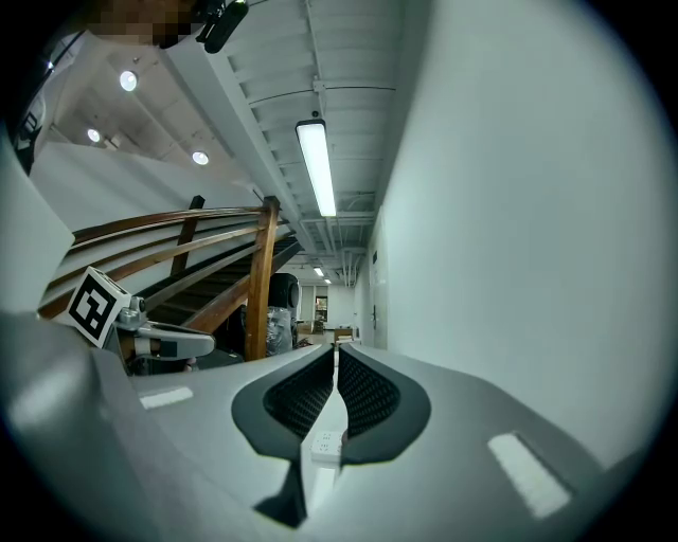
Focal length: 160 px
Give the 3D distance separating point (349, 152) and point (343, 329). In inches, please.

I get 163.3 in.

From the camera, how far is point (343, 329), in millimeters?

Roughly 4344 mm.

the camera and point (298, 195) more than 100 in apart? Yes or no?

no

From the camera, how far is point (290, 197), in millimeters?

About 1930 mm.

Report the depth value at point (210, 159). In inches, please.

Maybe 74.8 in.

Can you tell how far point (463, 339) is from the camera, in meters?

I'd say 0.396 m.

